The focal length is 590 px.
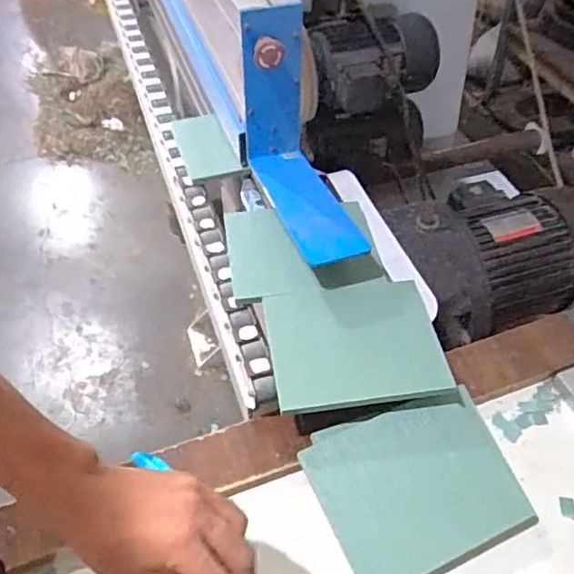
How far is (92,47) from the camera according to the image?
2.66m

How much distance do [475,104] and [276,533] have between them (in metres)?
2.42

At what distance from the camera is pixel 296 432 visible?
25.90 inches

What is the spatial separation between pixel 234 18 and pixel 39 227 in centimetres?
165.6

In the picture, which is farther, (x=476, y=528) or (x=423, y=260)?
(x=423, y=260)

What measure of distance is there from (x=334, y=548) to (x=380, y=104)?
0.65 metres

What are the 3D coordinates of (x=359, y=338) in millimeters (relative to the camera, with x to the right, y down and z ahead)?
(83, 59, 683)

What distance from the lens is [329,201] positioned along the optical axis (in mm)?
783

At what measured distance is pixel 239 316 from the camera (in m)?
0.71

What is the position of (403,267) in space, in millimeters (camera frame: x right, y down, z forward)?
(147, -24, 750)

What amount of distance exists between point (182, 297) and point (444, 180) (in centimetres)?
89.7

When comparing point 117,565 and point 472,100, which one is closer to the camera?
point 117,565

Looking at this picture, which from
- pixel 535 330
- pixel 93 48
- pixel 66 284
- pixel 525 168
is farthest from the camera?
pixel 93 48

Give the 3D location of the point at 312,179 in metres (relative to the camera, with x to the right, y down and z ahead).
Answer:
(0.035, -0.149, 0.824)

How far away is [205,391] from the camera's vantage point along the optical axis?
5.414 ft

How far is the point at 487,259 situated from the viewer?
0.87 meters

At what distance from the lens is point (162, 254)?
1.96 metres

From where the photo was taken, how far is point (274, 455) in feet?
2.11

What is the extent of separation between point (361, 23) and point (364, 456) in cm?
66.1

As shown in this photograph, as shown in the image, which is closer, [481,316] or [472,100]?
[481,316]

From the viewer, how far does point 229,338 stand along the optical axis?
2.299ft

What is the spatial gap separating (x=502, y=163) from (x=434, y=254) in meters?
0.69

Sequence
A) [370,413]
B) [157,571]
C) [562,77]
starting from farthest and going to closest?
[562,77]
[370,413]
[157,571]
